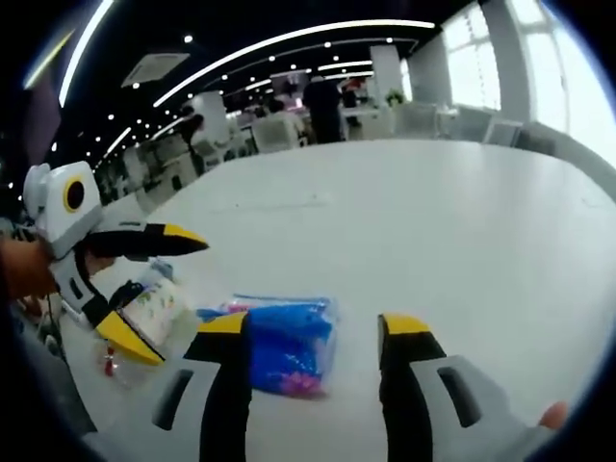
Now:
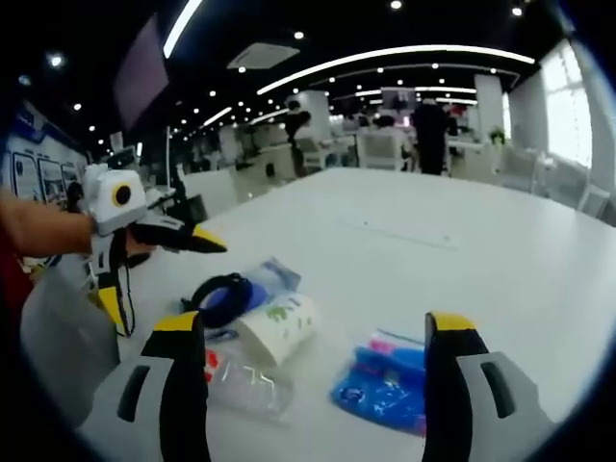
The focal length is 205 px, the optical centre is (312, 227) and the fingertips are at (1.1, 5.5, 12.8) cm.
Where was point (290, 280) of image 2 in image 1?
[166, 272]
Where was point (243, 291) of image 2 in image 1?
[135, 293]
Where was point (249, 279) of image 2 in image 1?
[141, 283]
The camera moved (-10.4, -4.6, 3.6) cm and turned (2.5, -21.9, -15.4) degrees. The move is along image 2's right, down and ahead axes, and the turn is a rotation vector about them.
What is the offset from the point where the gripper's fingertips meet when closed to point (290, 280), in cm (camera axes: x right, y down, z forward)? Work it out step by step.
In image 1: (166, 272)
Lens distortion: too large to triangulate
Estimated depth ≈ 31.2 cm
Right of the camera ≈ -3.5 cm
Down from the camera ≈ 8.4 cm
From the fingertips = (right, down, depth) - fingertips = (-3.5, 8.4, 31.2) - (1.1, 5.5, 12.8) = (-4.6, 2.9, 18.4) cm
Would the fingertips close on that exact spot? no
